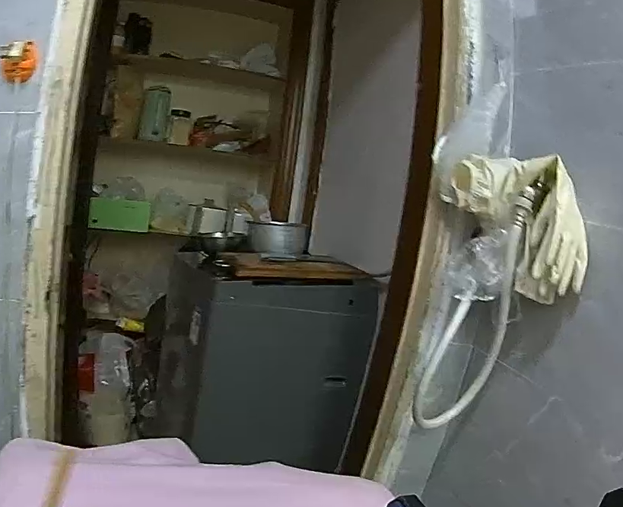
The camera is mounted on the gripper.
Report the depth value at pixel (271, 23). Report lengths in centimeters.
209.6 centimeters.
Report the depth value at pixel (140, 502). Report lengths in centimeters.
39.0 centimeters.
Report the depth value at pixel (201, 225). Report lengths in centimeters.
192.6 centimeters.
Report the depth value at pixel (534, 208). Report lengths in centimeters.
75.2 centimeters.
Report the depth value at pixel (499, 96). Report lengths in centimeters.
85.9 centimeters.
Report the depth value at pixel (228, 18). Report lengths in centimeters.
201.7 centimeters.
